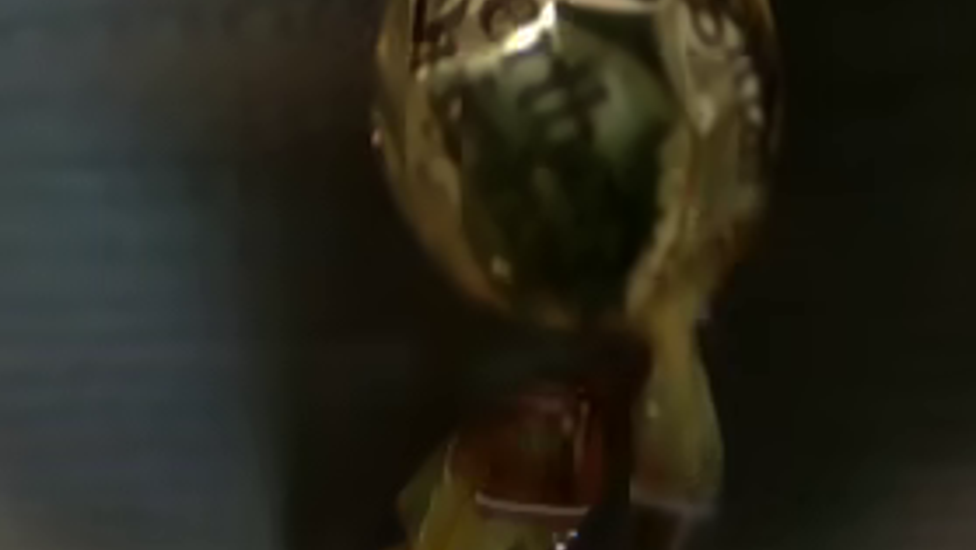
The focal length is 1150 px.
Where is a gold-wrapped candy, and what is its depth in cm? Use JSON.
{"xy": [575, 47], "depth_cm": 5.8}
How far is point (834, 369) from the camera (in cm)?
8.8
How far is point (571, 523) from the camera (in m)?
0.079
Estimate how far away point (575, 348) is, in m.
0.085
